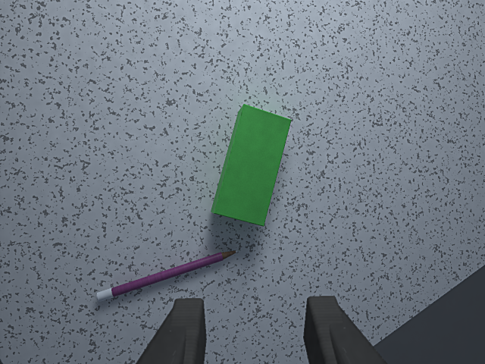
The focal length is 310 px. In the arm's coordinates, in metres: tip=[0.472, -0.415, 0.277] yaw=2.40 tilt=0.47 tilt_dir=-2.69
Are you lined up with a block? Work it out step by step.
Block: pixel (251, 165)
Spot straight below the gripper: (206, 235)
Offset right in the image: about 0.038 m
Offset up in the image: about 0.063 m
Image right, in the arm's axes = (cos(yaw), sin(yaw)) = (cos(2.40), sin(2.40)) = (-0.737, 0.675)
Image up, in the arm's axes = (-sin(yaw), cos(yaw)) = (-0.675, -0.737)
Move = offset right * image right + offset up * image up = 0.038 * (-0.737, 0.675) + 0.063 * (-0.675, -0.737) = (-0.071, -0.021) m
Target = tip + move = (0.472, -0.415) + (-0.071, -0.021) = (0.401, -0.436) m
Length of the move = sqrt((-0.071)^2 + (-0.021)^2) = 0.074 m
Lined up (within 0.02 m)? 0.074 >= 0.02, so no
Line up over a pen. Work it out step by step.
Pen: pixel (163, 275)
Spot straight below the gripper: (206, 235)
Offset right in the image: about -0.040 m
Offset up in the image: about -0.034 m
Image right, in the arm's axes = (cos(yaw), sin(yaw)) = (cos(2.40), sin(2.40)) = (-0.737, 0.675)
Image up, in the arm's axes = (-sin(yaw), cos(yaw)) = (-0.675, -0.737)
Move = offset right * image right + offset up * image up = -0.040 * (-0.737, 0.675) + (-0.034) * (-0.675, -0.737) = (0.052, -0.002) m
Target = tip + move = (0.472, -0.415) + (0.052, -0.002) = (0.524, -0.417) m
Length of the move = sqrt(0.052^2 + (-0.002)^2) = 0.052 m
Lined up before the move (within 0.02 m)? 0.052 >= 0.02, so no
